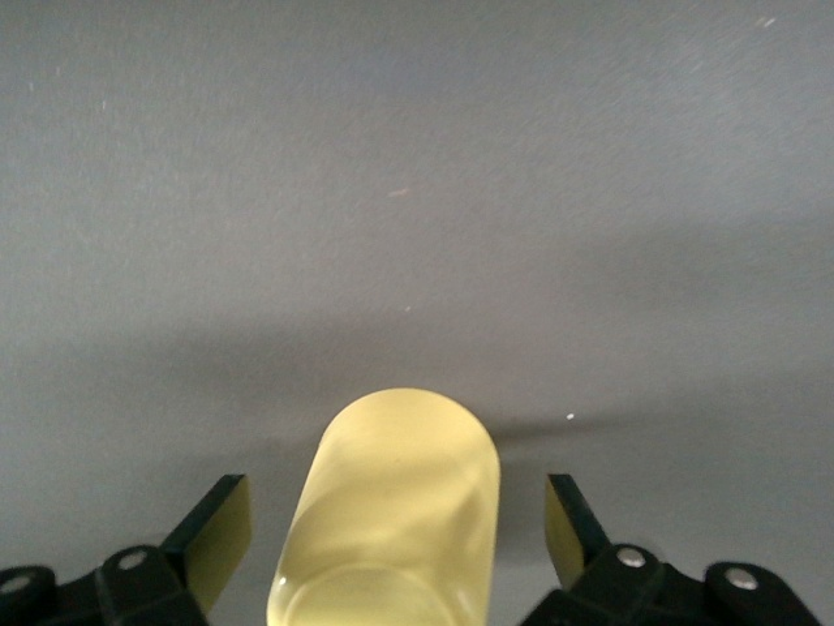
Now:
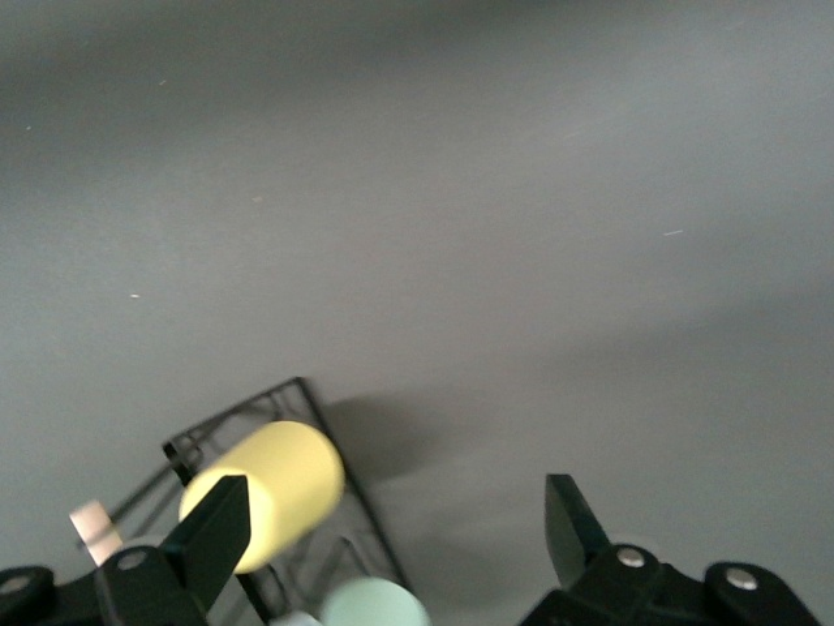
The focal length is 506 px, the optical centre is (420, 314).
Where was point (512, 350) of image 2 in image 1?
[251, 561]
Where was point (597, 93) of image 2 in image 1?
[465, 114]
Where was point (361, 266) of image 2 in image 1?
out of view
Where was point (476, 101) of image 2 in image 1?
[220, 88]
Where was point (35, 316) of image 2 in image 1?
out of view
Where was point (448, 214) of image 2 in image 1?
[151, 301]
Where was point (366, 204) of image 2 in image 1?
out of view
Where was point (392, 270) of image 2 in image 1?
[43, 384]
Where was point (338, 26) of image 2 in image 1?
out of view
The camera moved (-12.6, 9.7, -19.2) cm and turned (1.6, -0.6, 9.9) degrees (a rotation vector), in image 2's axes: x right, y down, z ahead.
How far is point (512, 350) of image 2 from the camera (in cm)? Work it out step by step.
Same point in image 1: (251, 561)
Lens distortion: small
Corrected for the turn = (251, 561) rotated by (-1.6, 0.6, -9.9) degrees = (301, 603)
Shift in y = 603 − 350 = 253 px
Pixels from centre = 603 − 314 = 289 px
Depth = (focal length × move down − pixels from centre × move ahead) / shift = (506 × 9.7 − 289 × (-19.2)) / 253 = (4908.2 − (-5548.8)) / 253 = 10457 / 253 = 41.3 cm
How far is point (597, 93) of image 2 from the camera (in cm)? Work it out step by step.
Same point in image 1: (465, 114)
Lens distortion: small
Corrected for the turn = (465, 114) rotated by (-1.6, 0.6, -9.9) degrees = (436, 125)
Shift in x = 436 − 597 = -161 px
Pixels from centre = 436 − 420 = 16 px
Depth = (focal length × move right − pixels from centre × move ahead) / shift = (506 × (-12.6) − 16 × (-19.2)) / (-161) = (-6375.6 − (-307.2)) / (-161) = -6068.4 / (-161) = 37.7 cm
